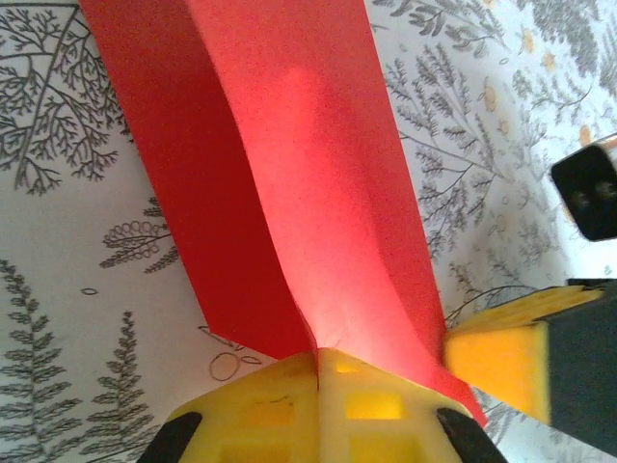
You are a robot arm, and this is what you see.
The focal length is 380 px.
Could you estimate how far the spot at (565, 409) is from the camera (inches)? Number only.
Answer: 4.9
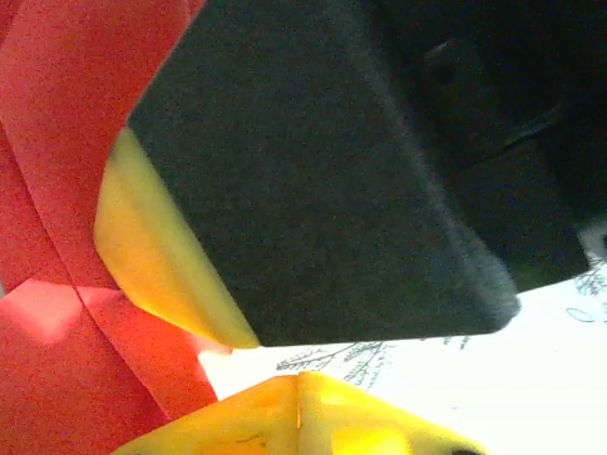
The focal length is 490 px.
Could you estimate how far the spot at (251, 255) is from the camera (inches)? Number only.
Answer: 2.6
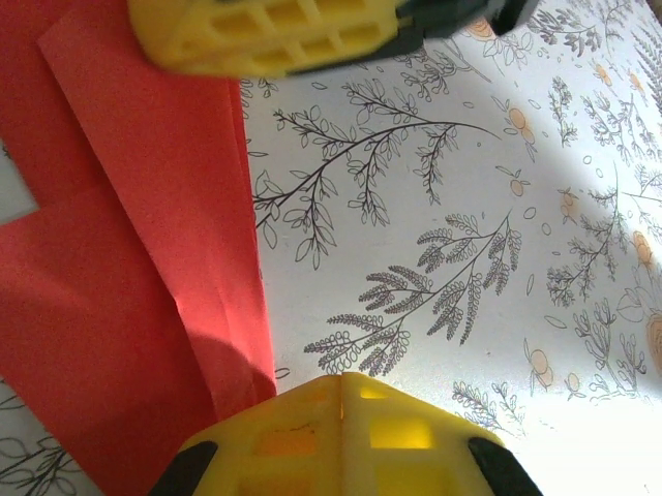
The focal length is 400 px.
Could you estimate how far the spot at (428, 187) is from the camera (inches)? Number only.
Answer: 5.7
